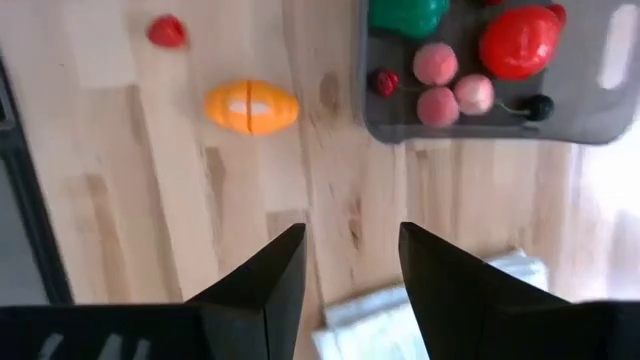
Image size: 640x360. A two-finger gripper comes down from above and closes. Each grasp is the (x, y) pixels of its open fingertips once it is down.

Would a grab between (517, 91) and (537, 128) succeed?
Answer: Yes

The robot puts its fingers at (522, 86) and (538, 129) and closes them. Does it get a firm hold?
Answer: Yes

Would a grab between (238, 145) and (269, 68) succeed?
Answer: Yes

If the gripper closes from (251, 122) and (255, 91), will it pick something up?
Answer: No

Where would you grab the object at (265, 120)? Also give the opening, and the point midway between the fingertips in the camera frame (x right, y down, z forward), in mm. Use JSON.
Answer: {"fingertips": [[246, 145], [260, 67]], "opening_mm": 63, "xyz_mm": [-60, -61, 265]}

